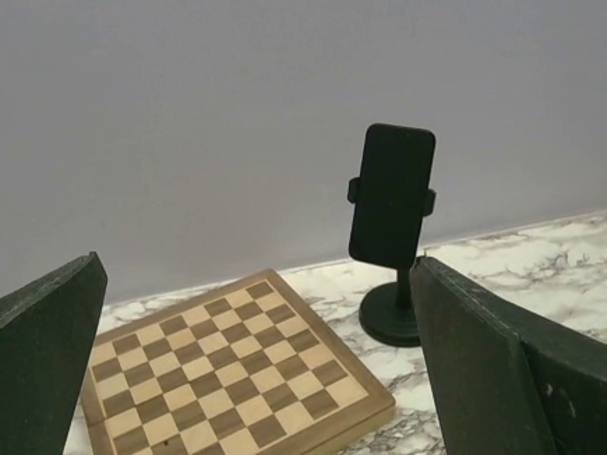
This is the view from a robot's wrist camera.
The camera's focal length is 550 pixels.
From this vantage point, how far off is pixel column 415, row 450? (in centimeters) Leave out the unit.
54.7
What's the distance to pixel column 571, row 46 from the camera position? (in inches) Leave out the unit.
29.1
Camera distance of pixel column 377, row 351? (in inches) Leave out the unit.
26.1
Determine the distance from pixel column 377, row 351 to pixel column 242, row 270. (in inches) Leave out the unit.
9.7
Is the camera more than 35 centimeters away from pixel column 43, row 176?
yes
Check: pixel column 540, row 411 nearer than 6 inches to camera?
yes
